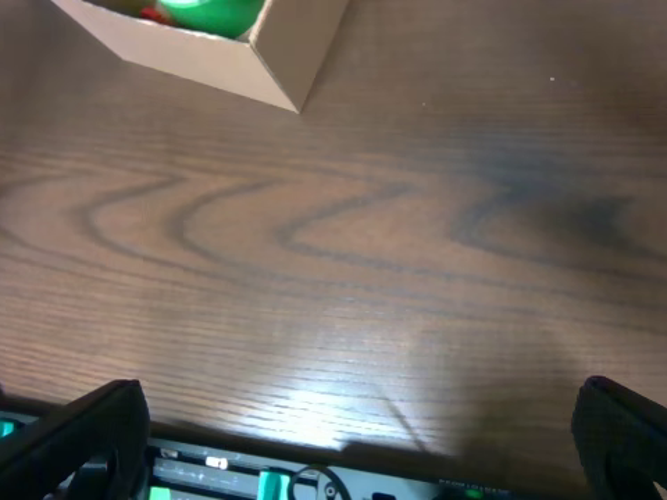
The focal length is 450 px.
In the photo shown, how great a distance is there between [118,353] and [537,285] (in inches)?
13.14

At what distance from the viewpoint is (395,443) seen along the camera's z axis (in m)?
0.314

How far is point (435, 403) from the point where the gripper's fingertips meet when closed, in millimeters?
239

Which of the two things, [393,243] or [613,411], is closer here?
[613,411]

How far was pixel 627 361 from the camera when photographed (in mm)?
286

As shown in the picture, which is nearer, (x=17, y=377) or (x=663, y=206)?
(x=663, y=206)

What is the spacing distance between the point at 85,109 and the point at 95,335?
213 millimetres

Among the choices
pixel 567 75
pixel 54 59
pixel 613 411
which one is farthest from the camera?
pixel 54 59

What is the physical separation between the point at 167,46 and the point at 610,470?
0.376 meters

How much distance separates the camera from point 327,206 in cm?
35.8

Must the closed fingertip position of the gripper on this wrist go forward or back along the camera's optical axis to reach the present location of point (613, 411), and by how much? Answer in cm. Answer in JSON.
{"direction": "back", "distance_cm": 1.7}

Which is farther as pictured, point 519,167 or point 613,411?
point 519,167

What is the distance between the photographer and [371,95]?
0.365 metres

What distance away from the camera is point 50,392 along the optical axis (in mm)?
391

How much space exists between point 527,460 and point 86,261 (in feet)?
1.262

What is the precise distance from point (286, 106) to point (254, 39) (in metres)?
0.090

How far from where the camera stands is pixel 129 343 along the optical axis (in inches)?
14.98

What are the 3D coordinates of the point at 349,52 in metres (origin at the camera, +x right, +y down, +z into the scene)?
(0.014, -0.166, 0.377)

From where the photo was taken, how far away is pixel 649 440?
6.8cm

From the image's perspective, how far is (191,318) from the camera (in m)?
0.371

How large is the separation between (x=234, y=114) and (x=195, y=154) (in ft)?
0.159

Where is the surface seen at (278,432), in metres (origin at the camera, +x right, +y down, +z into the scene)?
(-0.040, 0.135, 0.337)

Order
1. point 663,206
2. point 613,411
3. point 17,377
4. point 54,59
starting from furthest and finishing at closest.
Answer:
point 54,59, point 17,377, point 663,206, point 613,411

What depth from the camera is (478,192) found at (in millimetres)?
330

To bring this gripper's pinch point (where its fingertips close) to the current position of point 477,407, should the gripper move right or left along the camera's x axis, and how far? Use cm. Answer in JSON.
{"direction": "right", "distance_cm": 9.4}

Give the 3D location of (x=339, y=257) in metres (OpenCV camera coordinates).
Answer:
(0.005, 0.006, 0.348)

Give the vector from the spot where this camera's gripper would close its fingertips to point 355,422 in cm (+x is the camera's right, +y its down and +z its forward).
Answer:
(1.1, 9.0, 22.9)
